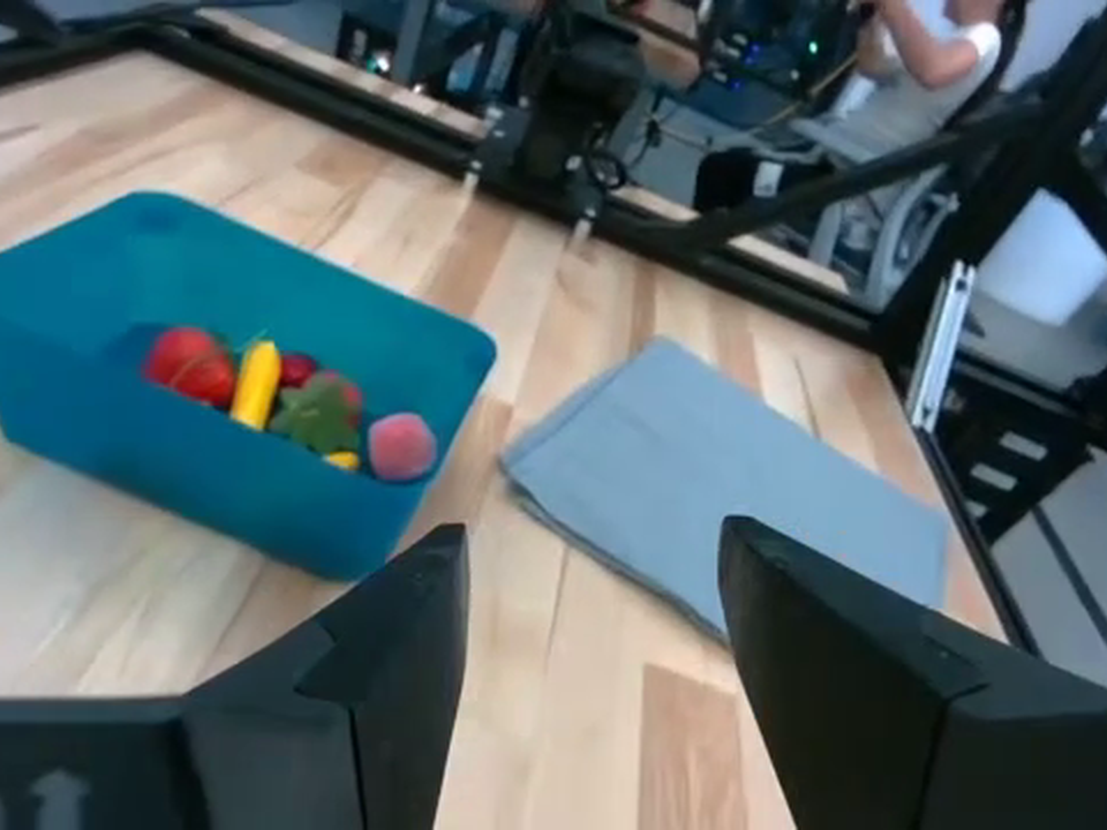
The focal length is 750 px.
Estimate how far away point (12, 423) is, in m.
0.289
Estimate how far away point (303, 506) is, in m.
0.274
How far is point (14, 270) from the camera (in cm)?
28.3
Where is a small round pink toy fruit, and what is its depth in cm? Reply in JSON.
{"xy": [400, 439], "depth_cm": 33.8}
